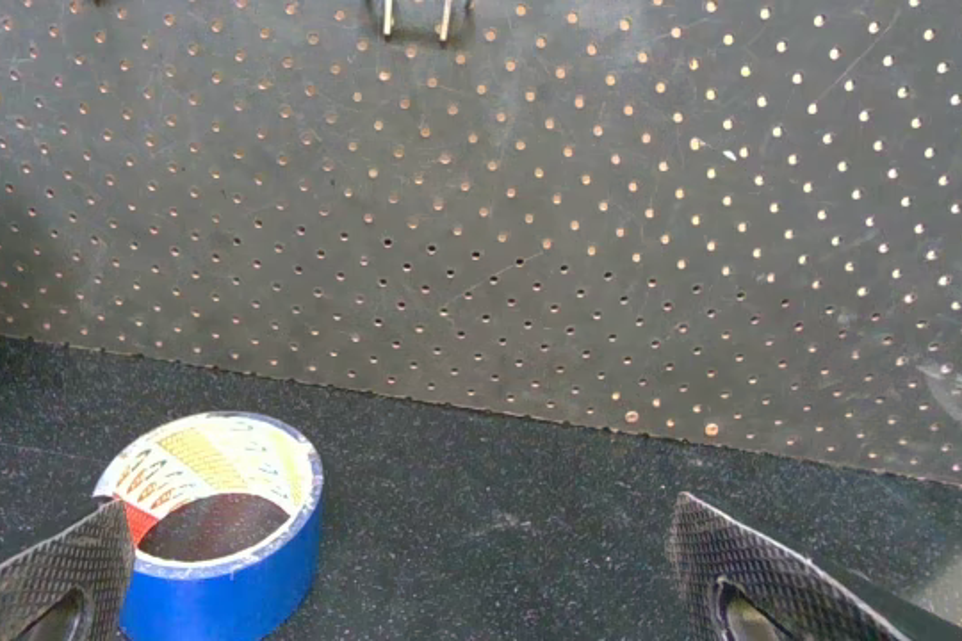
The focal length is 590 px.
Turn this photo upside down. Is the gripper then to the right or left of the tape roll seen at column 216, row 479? Left
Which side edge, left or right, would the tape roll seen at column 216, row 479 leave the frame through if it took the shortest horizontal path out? Left
